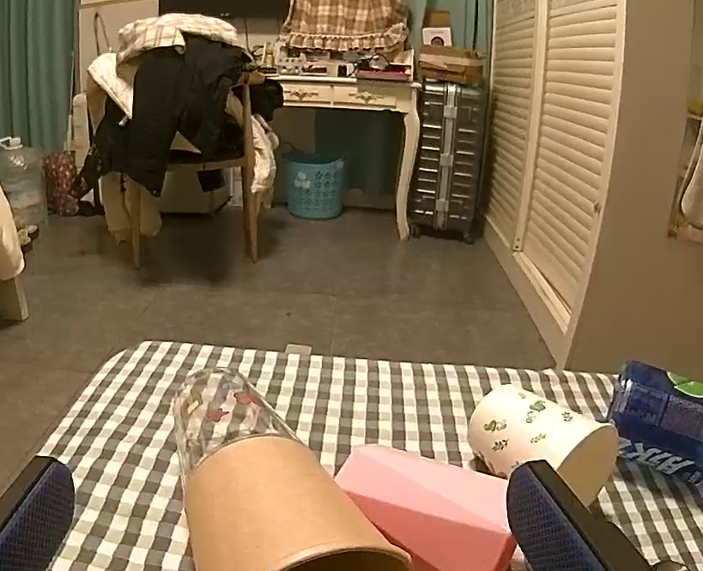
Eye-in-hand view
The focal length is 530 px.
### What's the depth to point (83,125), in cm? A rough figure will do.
233 centimeters

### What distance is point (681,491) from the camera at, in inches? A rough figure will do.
12 inches

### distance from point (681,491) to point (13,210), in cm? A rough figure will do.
273 centimeters

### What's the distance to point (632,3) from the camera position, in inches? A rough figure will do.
39 inches

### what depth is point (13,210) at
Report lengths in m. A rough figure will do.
2.20 meters

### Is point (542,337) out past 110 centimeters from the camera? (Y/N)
Y

